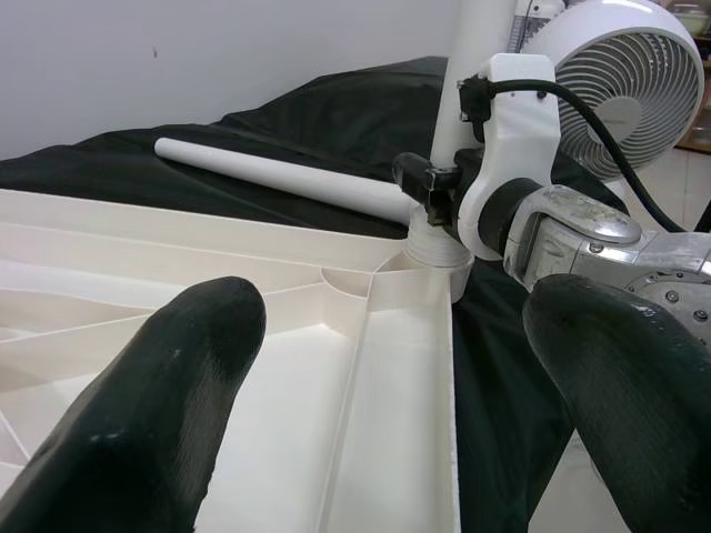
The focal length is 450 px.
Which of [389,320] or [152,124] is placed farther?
[152,124]

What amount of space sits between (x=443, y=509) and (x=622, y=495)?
160 millimetres

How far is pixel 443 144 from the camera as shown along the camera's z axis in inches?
12.34

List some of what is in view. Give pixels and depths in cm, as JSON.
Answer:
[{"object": "socket", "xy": [460, 278], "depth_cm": 35.3}]

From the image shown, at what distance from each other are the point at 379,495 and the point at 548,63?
0.254 meters

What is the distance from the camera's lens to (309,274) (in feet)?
1.132

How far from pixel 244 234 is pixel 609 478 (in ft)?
1.027

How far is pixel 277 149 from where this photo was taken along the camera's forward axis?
58.9 centimetres

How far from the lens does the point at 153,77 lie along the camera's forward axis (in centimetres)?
56.9

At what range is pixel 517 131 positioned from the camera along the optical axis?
261 mm

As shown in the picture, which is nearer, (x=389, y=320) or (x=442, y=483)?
(x=442, y=483)

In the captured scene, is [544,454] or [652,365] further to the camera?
[544,454]

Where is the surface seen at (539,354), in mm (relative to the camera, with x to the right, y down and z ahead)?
(39, 19, 99)

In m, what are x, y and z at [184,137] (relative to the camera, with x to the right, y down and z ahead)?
(-0.230, -0.171, 0.577)

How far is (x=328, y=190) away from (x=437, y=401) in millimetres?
261

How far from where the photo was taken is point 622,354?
0.072 meters

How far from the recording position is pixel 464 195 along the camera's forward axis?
0.953 ft

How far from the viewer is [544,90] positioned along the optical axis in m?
0.253
